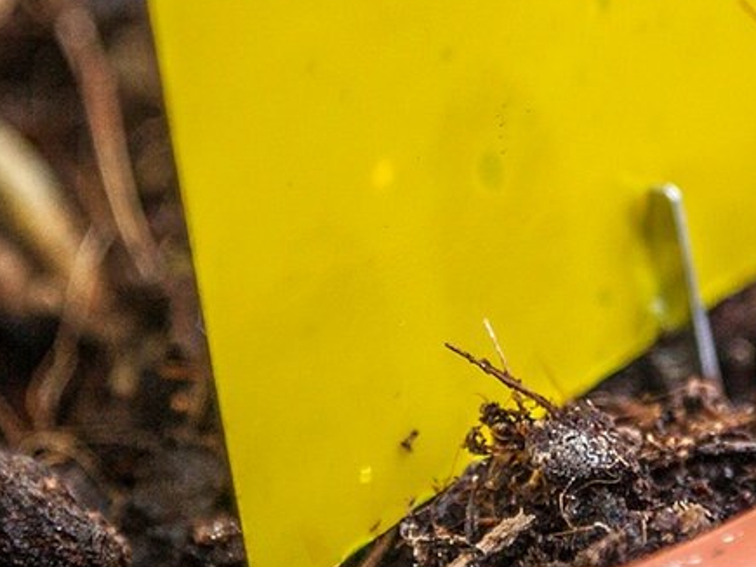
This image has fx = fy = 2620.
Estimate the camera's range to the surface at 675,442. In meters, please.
0.152
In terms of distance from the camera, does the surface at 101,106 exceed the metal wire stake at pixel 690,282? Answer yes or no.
Yes
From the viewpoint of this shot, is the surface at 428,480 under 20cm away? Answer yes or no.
Yes
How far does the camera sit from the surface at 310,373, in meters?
0.143
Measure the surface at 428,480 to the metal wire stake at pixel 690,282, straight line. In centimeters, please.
2.3
